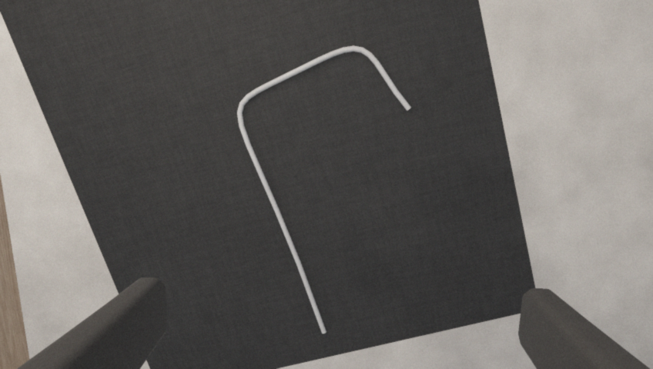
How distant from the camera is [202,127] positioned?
1.246 feet

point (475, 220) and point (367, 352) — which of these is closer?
point (475, 220)

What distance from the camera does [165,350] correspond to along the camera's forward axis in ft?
1.416

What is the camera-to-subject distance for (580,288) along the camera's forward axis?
1.309 feet

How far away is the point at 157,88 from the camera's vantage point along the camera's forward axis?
374 millimetres

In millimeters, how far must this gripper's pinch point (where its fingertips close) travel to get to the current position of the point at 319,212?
293

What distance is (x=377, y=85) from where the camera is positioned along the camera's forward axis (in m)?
0.366

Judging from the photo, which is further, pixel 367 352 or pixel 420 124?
pixel 367 352

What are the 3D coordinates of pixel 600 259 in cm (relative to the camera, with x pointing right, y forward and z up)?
(24.6, 39.2, -6.8)

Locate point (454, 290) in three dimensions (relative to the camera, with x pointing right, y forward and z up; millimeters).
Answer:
(119, 404, -99)

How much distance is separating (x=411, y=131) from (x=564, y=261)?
0.605 ft

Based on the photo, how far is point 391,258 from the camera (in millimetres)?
400

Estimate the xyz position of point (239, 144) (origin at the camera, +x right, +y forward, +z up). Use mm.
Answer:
(-76, 382, 35)

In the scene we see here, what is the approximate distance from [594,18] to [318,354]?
1.244ft

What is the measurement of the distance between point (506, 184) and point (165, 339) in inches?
13.93

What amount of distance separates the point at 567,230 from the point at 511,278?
0.065 meters

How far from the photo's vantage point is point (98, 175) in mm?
394

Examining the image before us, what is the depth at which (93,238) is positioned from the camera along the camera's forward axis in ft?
1.338

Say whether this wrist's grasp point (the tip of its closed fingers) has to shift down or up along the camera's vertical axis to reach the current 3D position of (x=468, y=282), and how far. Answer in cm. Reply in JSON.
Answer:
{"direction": "down", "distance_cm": 6.2}

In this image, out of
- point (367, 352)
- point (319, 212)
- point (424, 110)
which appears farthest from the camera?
point (367, 352)

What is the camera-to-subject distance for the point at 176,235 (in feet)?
1.324

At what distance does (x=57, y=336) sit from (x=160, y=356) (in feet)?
0.343

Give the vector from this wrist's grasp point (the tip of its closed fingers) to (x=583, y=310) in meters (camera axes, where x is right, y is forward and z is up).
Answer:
(0.235, 0.304, -0.089)

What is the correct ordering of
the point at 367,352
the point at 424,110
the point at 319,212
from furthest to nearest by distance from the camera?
the point at 367,352
the point at 319,212
the point at 424,110

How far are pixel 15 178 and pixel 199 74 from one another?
20.0 cm
